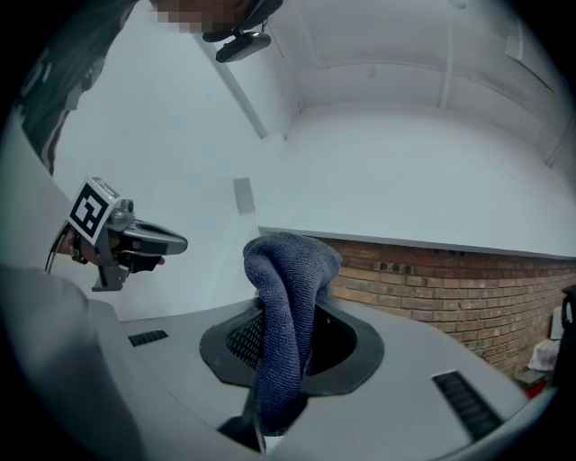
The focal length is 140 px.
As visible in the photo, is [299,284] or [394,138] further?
[394,138]

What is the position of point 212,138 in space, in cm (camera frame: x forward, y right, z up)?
(64.2, -46.3, 54.1)

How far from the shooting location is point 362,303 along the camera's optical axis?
1.951 ft

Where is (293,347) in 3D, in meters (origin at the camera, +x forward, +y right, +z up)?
(0.074, 0.001, -0.078)

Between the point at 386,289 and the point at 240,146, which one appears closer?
the point at 386,289

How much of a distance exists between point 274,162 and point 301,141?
1.179ft

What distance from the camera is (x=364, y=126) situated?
3.035 ft

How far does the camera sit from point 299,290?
0.281 feet

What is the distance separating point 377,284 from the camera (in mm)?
606

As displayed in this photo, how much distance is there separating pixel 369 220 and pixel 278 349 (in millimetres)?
686

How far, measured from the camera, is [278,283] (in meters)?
0.089

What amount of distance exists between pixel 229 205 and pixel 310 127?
113.0 centimetres

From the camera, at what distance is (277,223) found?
818mm

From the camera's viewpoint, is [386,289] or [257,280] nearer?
[257,280]

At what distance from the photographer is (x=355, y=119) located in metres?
1.017

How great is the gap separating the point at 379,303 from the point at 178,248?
80.3 centimetres

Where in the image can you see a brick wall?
(450, 280)

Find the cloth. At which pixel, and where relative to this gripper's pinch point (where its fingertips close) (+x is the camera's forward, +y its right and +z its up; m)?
(286, 298), offset (-0.021, 0.004, 0.007)

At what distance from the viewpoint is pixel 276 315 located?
78 mm
